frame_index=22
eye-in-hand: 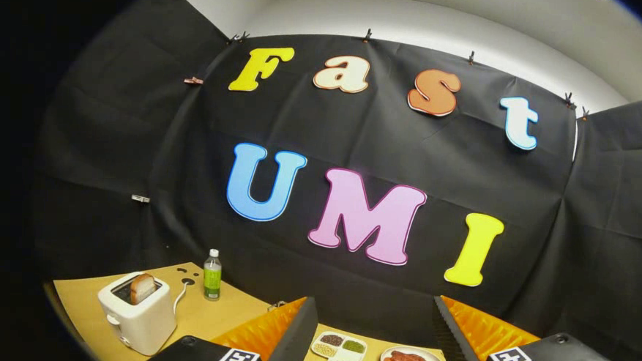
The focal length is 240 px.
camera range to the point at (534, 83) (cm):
73.3
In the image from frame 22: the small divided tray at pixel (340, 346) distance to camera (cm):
55.5
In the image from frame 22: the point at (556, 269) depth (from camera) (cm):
51.6
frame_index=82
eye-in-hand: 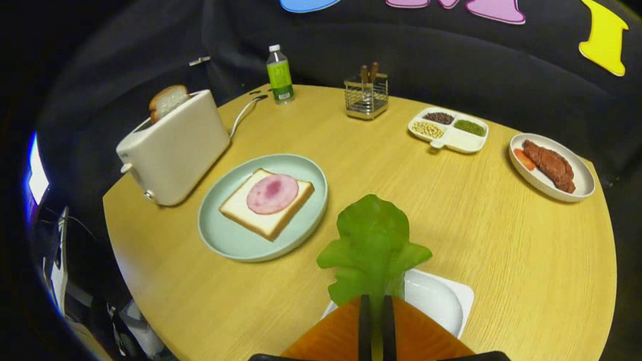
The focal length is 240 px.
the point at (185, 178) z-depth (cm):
39.7
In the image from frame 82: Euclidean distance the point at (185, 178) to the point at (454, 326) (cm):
47.6
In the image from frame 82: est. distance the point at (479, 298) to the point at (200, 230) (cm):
36.2
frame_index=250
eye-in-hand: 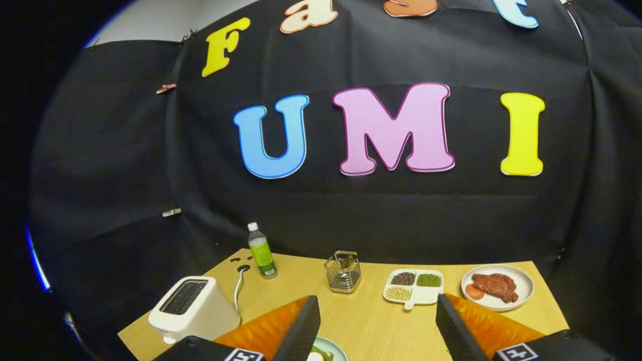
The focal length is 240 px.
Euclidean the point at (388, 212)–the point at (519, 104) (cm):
58.6
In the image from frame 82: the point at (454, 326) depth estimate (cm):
16.5
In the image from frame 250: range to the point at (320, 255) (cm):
87.4
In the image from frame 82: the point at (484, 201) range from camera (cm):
29.1
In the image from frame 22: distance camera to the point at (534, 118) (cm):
67.6
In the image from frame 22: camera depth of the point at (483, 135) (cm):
73.4
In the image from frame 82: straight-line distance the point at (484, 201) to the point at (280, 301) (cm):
31.8
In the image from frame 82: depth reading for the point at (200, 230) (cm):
30.1
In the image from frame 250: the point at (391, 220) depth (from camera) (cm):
73.6
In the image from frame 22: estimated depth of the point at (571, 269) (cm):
46.0
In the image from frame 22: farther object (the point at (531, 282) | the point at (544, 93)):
point at (544, 93)
